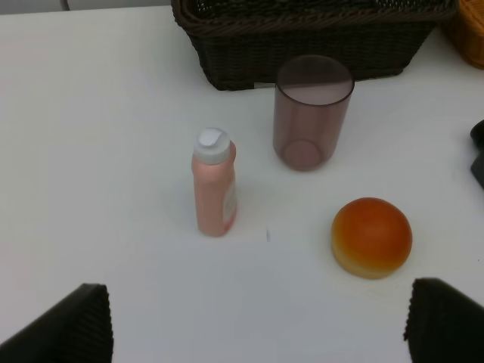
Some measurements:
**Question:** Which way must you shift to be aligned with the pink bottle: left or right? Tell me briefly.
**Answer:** Left, no doubt.

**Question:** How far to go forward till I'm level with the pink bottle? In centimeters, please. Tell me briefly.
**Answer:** About 22.1 cm, forward only.

